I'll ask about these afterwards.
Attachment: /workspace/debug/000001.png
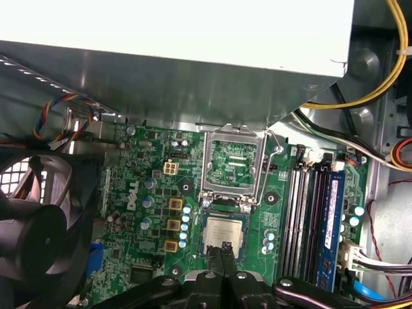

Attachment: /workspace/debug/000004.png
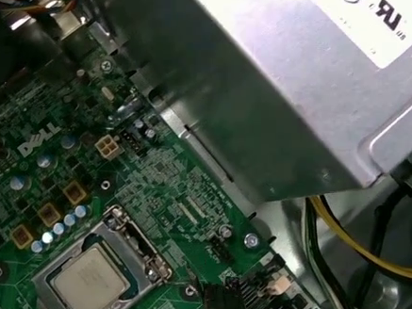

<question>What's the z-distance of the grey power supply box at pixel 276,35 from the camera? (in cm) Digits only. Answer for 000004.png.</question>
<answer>7.7</answer>
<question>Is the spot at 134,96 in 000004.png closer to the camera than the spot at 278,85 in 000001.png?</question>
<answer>No.</answer>
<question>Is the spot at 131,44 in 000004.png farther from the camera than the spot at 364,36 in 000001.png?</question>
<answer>No.</answer>
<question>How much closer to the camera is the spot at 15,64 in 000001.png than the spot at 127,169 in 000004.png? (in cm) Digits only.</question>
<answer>9.9</answer>
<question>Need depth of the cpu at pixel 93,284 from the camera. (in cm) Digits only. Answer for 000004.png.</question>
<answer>19.9</answer>
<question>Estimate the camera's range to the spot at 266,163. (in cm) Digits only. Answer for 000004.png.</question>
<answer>12.7</answer>
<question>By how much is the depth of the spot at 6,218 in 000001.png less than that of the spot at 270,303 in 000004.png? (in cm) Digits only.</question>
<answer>8.0</answer>
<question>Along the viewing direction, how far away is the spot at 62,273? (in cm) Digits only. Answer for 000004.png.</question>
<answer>19.9</answer>
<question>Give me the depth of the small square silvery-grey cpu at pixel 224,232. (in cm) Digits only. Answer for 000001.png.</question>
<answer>21.8</answer>
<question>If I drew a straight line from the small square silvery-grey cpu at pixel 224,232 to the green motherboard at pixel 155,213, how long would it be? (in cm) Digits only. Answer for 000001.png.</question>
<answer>6.3</answer>
